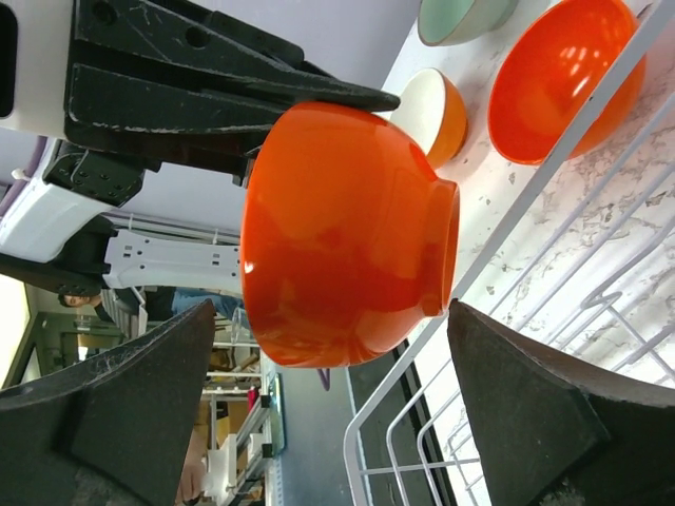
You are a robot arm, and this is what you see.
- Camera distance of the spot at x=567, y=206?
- 0.316 metres.
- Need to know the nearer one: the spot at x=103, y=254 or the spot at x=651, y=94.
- The spot at x=651, y=94.
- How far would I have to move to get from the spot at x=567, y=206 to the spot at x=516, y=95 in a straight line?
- 0.097 metres.
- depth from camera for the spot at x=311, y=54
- 0.666 metres.
